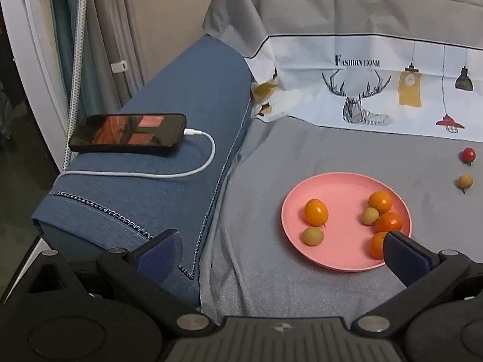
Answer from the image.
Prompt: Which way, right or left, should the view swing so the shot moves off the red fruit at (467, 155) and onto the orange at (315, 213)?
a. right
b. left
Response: b

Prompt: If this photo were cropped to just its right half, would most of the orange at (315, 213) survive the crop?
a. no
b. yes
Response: b

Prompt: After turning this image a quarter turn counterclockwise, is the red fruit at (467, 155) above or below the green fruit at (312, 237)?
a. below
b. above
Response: b

